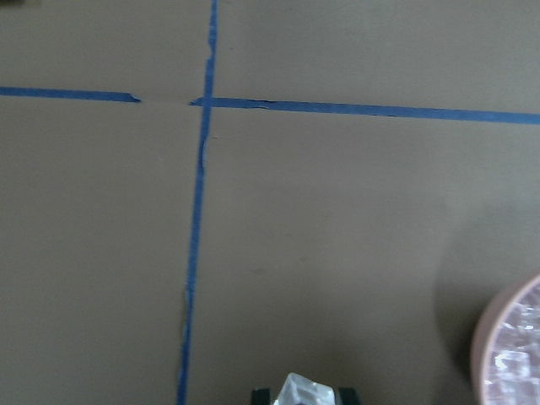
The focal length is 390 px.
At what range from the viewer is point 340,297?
0.389 m

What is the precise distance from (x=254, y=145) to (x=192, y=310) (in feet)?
0.603

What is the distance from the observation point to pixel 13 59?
1.458 ft

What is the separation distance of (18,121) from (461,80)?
1.568ft

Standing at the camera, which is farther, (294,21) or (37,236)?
(37,236)

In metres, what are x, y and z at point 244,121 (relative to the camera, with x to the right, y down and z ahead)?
(-0.028, -0.083, 0.407)

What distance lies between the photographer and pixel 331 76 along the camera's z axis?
0.398m

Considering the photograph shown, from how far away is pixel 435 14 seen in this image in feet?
1.270

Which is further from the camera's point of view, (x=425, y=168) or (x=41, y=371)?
(x=41, y=371)

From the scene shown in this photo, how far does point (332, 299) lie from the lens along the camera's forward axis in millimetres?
390

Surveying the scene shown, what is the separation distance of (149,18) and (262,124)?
17.3 centimetres

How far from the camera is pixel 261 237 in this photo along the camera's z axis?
40.1cm

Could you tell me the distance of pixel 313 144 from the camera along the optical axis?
0.398m

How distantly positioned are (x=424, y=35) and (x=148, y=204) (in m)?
0.331

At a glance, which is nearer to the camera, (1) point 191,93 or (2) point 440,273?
(2) point 440,273

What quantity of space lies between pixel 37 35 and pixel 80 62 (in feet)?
0.212

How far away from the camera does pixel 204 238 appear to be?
0.408m

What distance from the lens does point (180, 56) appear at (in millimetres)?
419

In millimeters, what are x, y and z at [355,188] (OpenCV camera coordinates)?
(85, -13, 391)

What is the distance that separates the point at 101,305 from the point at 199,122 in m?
0.223

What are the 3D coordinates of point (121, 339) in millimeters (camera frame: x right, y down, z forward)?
(-159, 148, 416)
